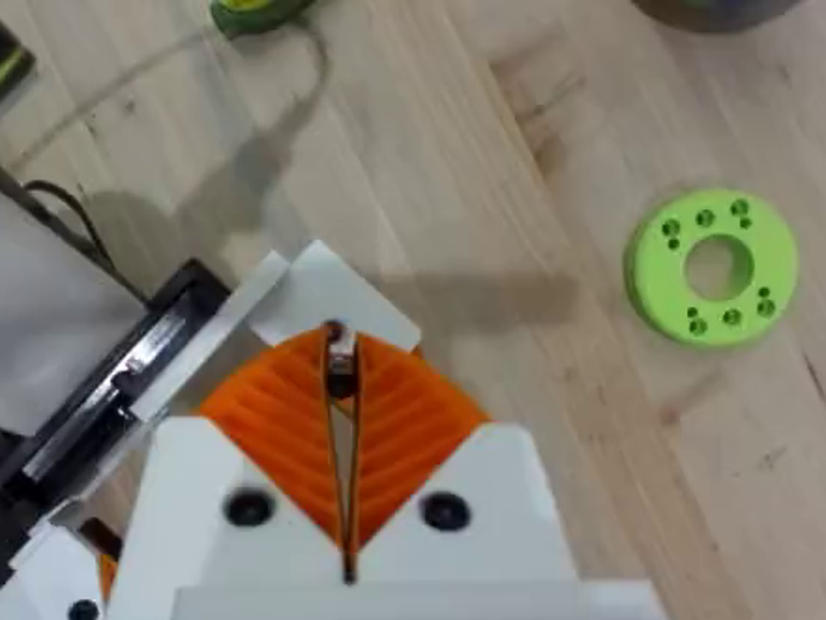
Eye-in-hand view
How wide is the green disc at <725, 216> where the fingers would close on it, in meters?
Roughly 0.091 m

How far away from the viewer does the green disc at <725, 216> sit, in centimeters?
Roughly 37.6 cm

